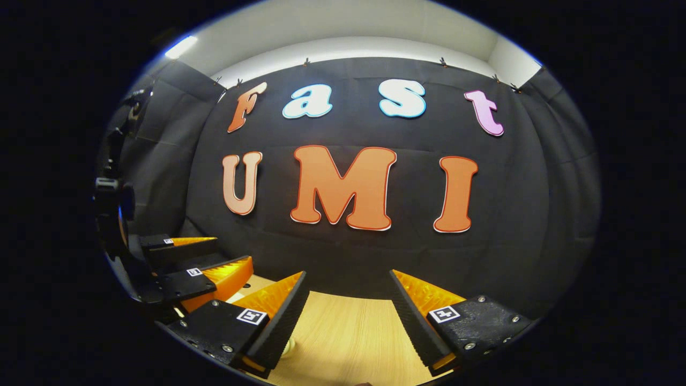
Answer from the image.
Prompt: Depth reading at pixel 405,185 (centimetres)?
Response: 55.4

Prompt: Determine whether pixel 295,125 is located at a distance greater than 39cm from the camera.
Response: yes

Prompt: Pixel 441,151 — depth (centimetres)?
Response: 52.5

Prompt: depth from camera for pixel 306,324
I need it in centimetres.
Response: 42.0

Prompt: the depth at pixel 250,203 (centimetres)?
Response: 66.5

